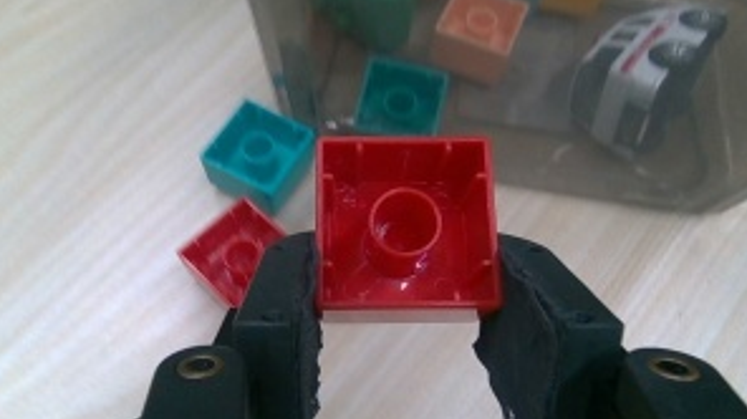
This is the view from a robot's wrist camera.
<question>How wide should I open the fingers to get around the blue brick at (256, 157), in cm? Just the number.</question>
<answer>3.6</answer>
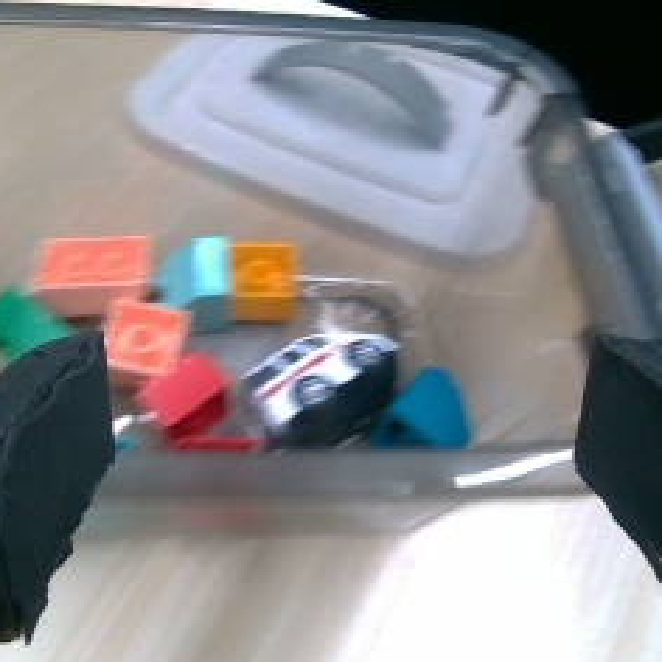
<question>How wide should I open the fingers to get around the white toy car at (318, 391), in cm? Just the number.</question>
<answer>6.1</answer>
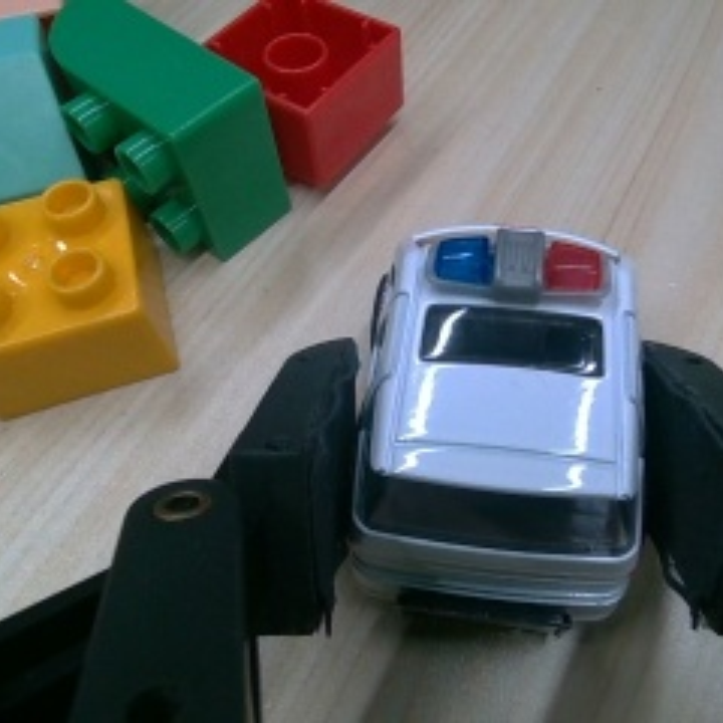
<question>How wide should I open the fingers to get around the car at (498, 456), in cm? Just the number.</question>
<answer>3.3</answer>
